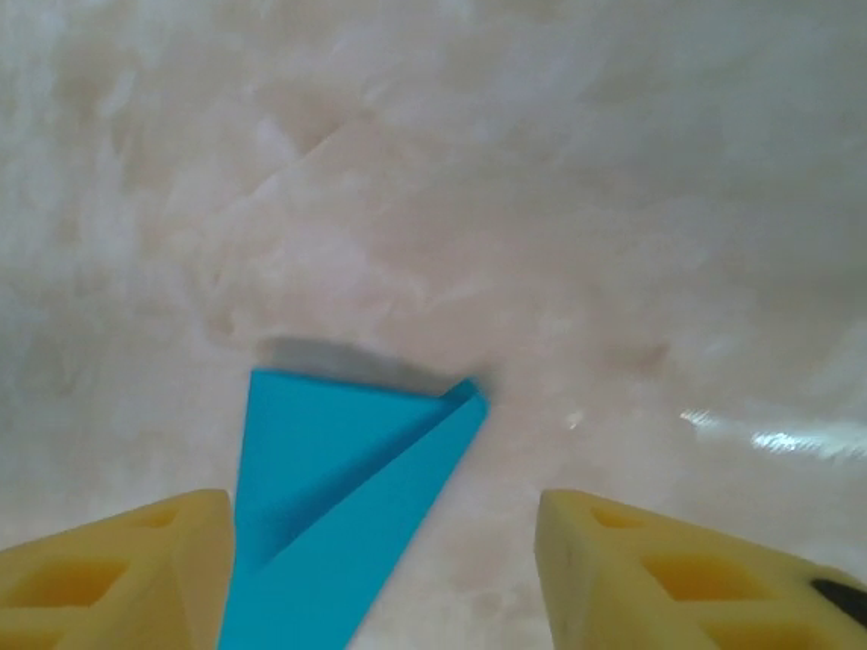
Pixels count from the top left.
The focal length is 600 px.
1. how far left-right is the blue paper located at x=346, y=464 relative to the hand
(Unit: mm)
left 12 millimeters
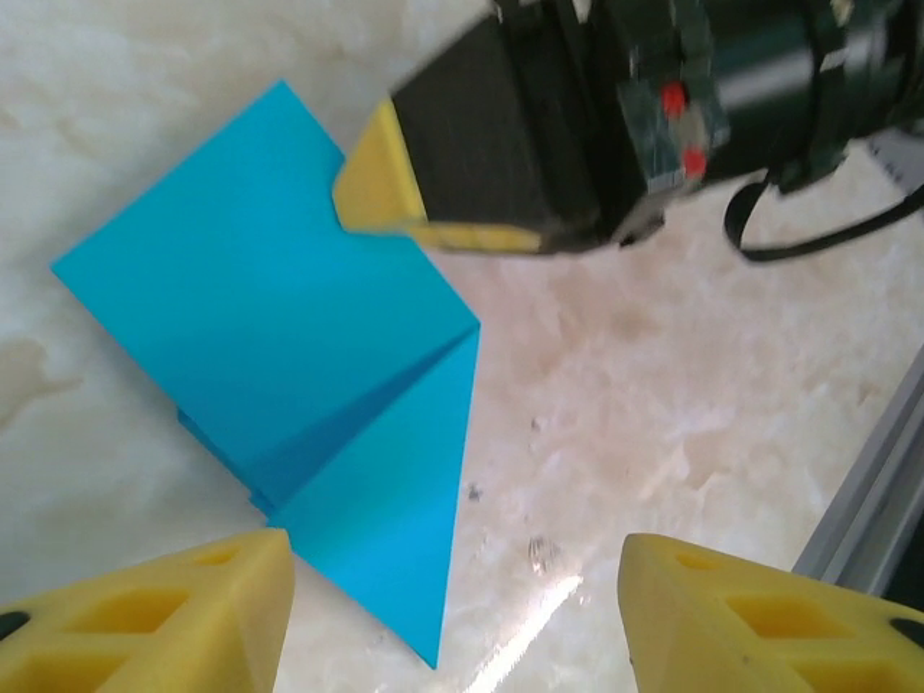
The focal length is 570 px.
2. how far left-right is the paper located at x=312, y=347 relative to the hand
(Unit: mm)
left 45 millimeters
